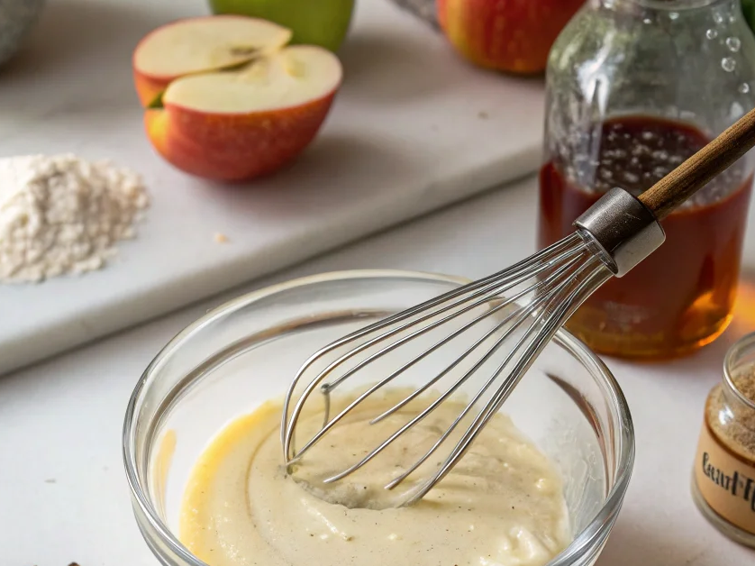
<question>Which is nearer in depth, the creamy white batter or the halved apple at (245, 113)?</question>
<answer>The creamy white batter</answer>
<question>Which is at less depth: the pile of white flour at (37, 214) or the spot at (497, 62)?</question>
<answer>The pile of white flour at (37, 214)</answer>
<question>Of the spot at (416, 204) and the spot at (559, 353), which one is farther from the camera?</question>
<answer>The spot at (416, 204)</answer>
